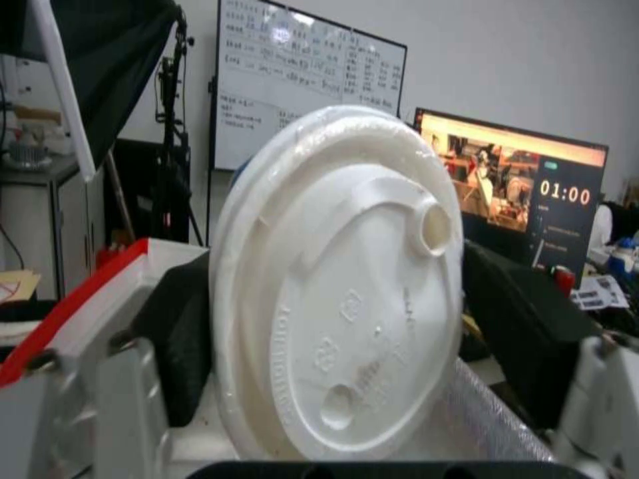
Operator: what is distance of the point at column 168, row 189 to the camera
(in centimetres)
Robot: 178.6 centimetres
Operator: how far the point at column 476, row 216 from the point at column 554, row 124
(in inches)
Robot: 129.4 inches
